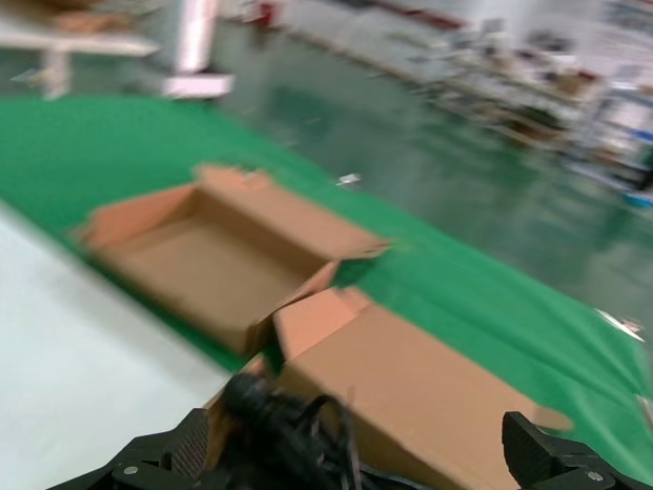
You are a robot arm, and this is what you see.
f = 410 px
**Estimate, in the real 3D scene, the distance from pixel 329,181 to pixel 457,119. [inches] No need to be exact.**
223 in

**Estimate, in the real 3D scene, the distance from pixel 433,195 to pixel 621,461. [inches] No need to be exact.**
122 in

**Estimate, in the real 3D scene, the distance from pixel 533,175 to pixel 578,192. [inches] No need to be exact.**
21 in

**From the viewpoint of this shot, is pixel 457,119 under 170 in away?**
No

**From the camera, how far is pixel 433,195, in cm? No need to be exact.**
342 cm

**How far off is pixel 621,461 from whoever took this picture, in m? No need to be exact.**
0.45 m

